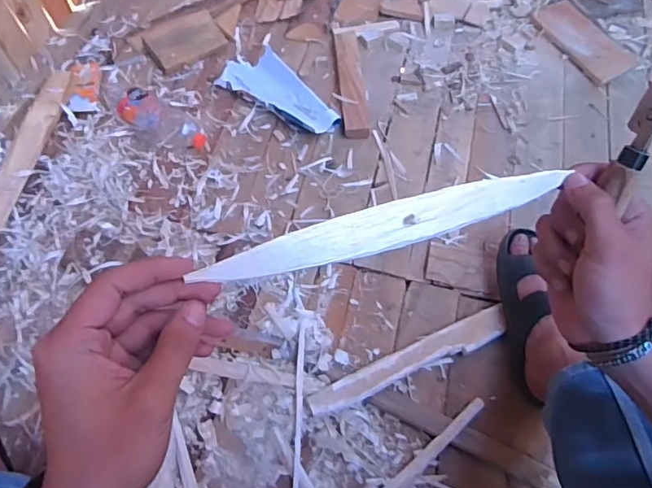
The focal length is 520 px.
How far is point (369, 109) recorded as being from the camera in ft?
3.37

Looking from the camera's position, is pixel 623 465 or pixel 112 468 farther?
pixel 623 465

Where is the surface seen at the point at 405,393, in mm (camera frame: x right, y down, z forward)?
(117, 219, 760)

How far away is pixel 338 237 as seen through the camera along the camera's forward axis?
12.14 inches

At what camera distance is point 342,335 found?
80.6 cm

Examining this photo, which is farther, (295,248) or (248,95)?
(248,95)

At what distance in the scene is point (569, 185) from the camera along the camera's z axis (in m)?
0.34

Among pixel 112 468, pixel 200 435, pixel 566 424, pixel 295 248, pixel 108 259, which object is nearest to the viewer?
pixel 112 468

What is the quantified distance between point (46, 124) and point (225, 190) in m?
0.34

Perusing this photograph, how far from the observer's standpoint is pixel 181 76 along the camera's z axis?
1.06 metres

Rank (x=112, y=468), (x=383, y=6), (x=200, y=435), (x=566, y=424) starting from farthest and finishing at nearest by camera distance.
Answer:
(x=383, y=6) → (x=200, y=435) → (x=566, y=424) → (x=112, y=468)

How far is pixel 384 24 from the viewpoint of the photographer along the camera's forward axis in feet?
3.74

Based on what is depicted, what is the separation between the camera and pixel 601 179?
33.7 centimetres

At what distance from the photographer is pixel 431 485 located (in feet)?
2.29

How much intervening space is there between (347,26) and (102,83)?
1.721 feet

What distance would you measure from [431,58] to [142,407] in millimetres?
1033

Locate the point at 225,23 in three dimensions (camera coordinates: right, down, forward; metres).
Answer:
(-0.216, -0.476, 1.129)

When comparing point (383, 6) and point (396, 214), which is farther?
point (383, 6)

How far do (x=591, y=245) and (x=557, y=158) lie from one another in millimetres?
743

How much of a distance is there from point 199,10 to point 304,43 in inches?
9.03

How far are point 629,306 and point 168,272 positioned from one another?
0.913ft

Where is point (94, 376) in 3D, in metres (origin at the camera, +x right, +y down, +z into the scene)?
(-0.110, 0.064, 0.251)

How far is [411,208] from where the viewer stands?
315 millimetres
